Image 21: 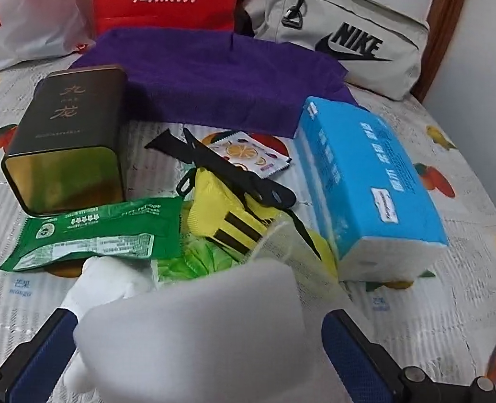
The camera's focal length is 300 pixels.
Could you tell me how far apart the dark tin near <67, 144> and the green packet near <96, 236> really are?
~57 millimeters

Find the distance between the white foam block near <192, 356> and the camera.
Its depth is about 87 millimeters.

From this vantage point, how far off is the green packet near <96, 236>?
Maybe 152 millimeters.

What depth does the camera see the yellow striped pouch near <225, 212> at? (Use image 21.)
The depth is 138 millimeters.

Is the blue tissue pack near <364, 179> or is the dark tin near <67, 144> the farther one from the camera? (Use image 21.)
Farther: the blue tissue pack

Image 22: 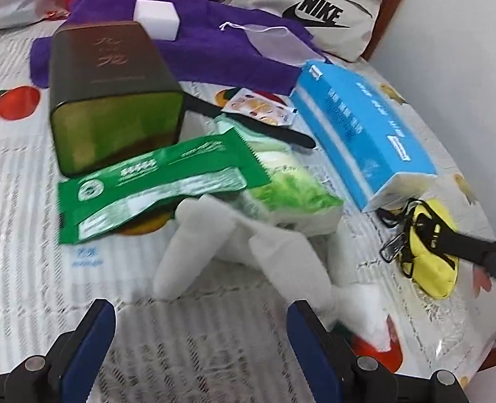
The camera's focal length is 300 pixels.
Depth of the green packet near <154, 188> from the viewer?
Roughly 158 millimeters from the viewpoint.

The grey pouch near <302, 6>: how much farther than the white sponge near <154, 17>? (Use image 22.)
Roughly 141 millimeters.

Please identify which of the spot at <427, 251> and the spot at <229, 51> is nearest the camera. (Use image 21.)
I'd say the spot at <427, 251>.

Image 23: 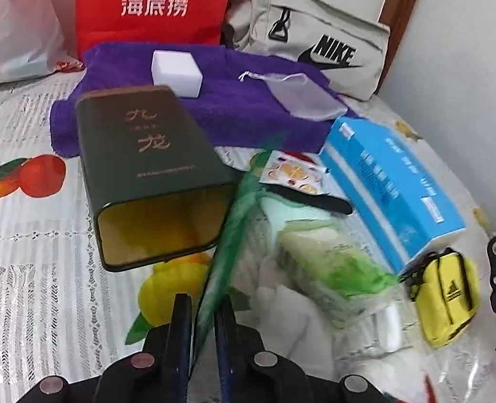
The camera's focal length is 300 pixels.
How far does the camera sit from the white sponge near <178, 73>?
Depth: 303 millimeters.

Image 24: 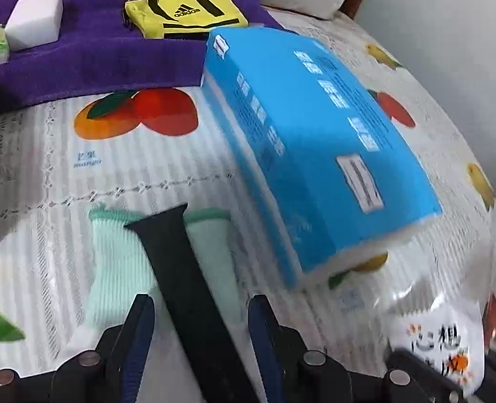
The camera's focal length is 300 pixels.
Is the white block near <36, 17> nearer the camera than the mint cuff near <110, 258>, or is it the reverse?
Should be the mint cuff.

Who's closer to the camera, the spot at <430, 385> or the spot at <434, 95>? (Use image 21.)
The spot at <430, 385>, I think.

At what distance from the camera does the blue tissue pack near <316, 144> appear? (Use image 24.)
The camera is 124 millimeters from the blue tissue pack near <316, 144>.

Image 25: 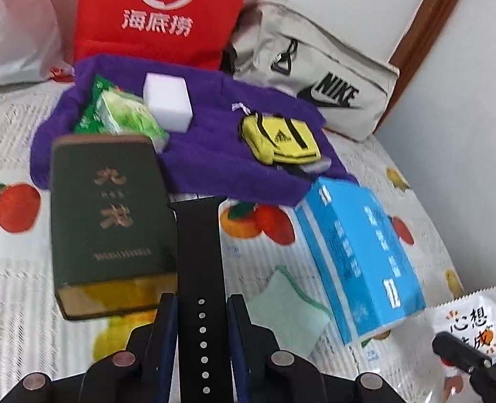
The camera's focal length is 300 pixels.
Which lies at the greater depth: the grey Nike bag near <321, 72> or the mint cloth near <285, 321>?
The grey Nike bag.

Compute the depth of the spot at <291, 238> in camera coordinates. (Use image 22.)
Looks like 146 millimeters.

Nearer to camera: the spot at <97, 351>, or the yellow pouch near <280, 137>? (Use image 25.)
Should be the spot at <97, 351>.

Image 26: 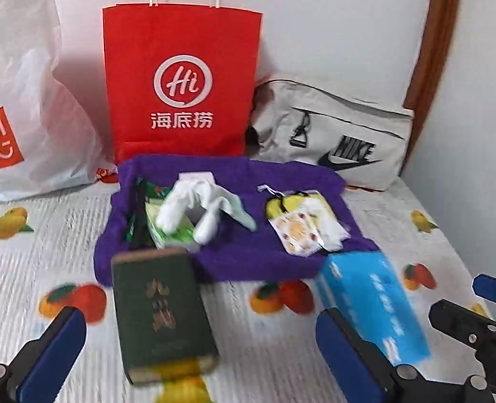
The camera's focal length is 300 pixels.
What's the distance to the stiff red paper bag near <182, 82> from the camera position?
Estimated at 404 millimeters.

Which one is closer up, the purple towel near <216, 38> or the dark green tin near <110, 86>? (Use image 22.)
Should be the dark green tin.

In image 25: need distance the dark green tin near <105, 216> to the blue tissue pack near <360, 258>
About 203 millimeters apart.

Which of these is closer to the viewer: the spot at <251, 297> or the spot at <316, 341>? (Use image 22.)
The spot at <316, 341> is nearer.

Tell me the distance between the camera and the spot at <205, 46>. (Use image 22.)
It's roughly 258 millimeters from the lens.

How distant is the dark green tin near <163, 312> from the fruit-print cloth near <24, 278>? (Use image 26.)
Straight line: 203 millimeters.

